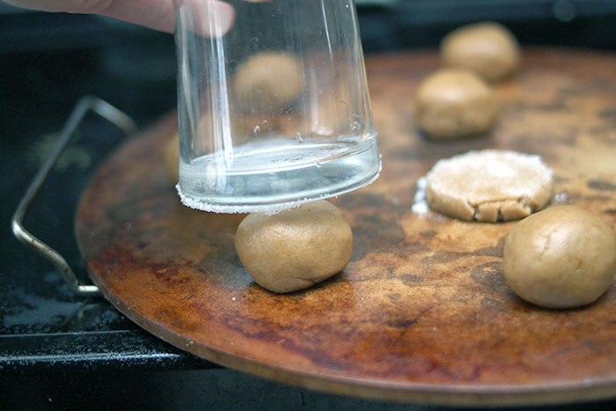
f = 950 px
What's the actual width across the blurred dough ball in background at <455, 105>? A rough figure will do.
I'd put it at 4 cm.

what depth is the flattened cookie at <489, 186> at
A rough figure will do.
Around 35 cm.

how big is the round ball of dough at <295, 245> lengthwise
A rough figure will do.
4 cm.

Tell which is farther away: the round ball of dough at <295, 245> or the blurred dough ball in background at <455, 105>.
The blurred dough ball in background is further.

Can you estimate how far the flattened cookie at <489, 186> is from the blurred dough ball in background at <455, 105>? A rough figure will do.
They're about 8 cm apart.

